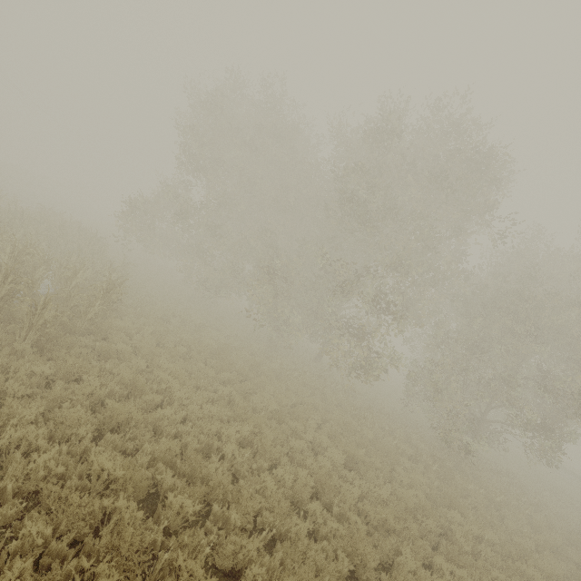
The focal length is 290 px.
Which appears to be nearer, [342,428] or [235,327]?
[342,428]

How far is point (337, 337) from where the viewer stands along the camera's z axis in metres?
16.5

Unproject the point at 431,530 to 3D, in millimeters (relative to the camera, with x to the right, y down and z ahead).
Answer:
(4062, 6910, 8359)

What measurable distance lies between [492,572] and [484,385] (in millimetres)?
10288

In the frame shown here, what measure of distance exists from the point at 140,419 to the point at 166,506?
2.00m

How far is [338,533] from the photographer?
20.5 feet

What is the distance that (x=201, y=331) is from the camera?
14.8m

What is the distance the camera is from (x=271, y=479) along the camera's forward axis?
6.59 metres

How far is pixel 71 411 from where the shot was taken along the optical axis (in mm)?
5953

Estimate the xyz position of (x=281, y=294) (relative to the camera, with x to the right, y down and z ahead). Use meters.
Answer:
(-0.49, 0.23, 16.62)

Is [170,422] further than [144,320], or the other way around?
[144,320]

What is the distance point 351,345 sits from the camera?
15.4 m

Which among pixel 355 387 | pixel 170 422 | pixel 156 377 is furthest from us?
pixel 355 387

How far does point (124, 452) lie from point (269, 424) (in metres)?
4.59

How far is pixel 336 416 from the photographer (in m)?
12.3

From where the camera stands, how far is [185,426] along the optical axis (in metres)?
7.32

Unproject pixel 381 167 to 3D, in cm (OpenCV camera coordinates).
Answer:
(489, -660, 1558)

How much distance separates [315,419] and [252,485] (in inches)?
220

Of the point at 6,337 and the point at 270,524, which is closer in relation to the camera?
the point at 270,524

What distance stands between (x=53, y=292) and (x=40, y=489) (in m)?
9.10

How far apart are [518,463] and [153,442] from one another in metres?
28.0

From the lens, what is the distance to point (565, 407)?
12445 millimetres

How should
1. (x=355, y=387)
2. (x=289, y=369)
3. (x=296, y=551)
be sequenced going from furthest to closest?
(x=355, y=387) > (x=289, y=369) > (x=296, y=551)
